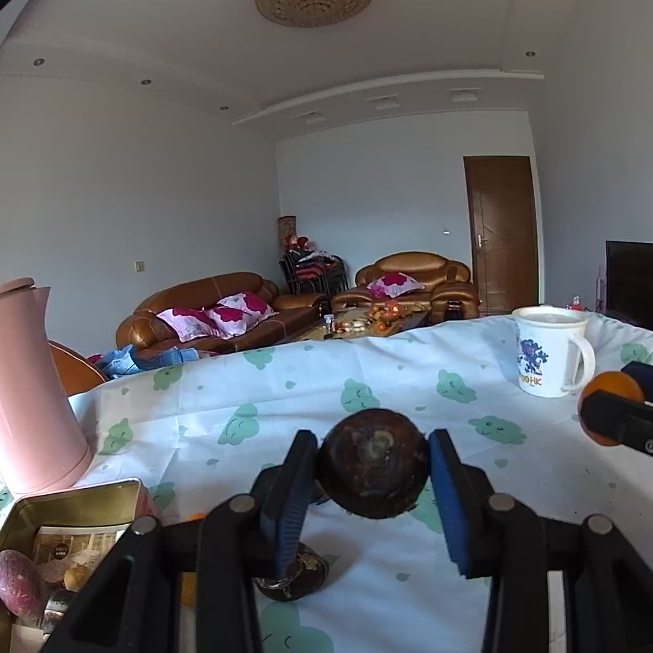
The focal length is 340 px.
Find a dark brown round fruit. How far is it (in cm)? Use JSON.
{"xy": [374, 461], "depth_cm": 10.7}
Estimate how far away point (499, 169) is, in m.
3.646
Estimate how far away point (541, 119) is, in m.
2.882
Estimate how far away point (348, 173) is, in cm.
409.3
